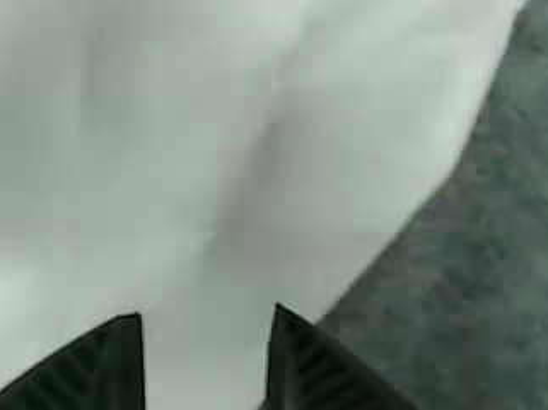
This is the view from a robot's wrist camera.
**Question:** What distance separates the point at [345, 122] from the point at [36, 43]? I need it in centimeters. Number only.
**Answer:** 5.6

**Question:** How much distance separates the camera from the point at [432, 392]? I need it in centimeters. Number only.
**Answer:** 14.7

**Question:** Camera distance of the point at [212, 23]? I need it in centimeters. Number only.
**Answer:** 12.9

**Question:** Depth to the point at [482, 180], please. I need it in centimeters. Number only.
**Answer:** 13.6

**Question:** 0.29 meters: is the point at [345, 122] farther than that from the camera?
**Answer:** no

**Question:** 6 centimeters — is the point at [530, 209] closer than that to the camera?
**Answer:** no

